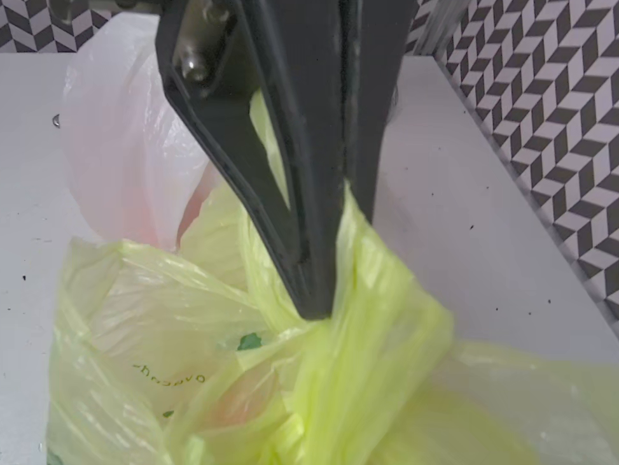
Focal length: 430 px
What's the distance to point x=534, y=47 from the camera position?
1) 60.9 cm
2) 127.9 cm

1)

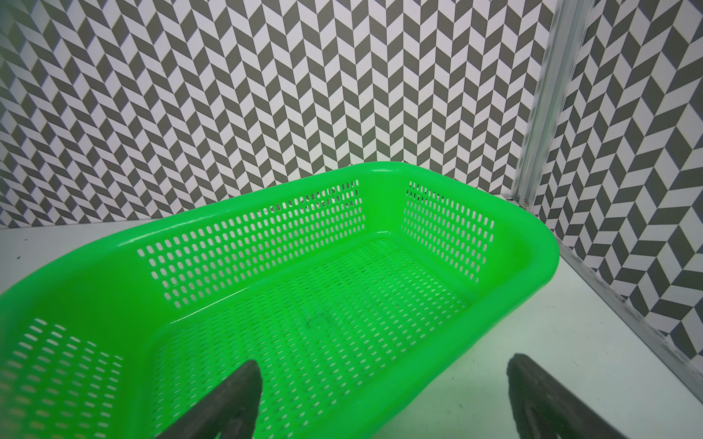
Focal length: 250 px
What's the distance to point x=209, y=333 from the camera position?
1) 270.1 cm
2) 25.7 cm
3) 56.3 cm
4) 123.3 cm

2)

